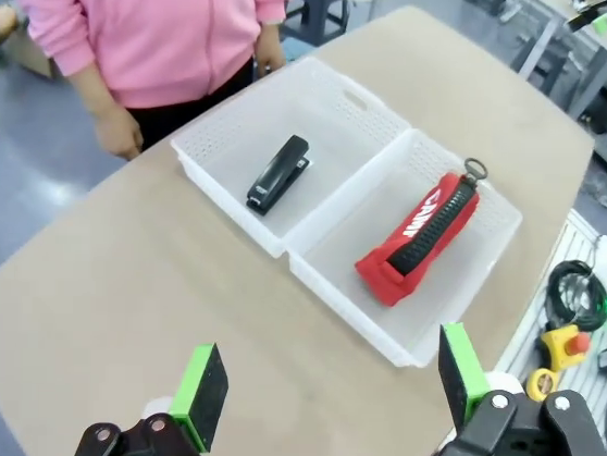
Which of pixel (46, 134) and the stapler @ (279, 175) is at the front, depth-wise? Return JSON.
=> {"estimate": "stapler @ (279, 175)"}
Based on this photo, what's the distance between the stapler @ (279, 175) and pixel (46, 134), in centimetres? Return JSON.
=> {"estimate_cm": 177.3}
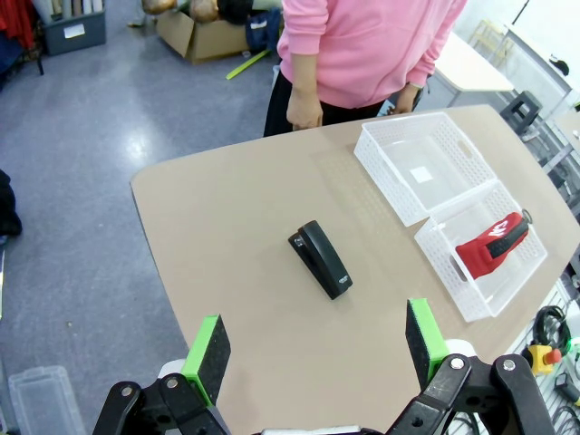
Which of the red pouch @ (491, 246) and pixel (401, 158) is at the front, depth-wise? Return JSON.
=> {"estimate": "red pouch @ (491, 246)"}
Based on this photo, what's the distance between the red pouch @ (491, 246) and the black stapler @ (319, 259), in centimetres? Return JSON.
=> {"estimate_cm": 31.7}
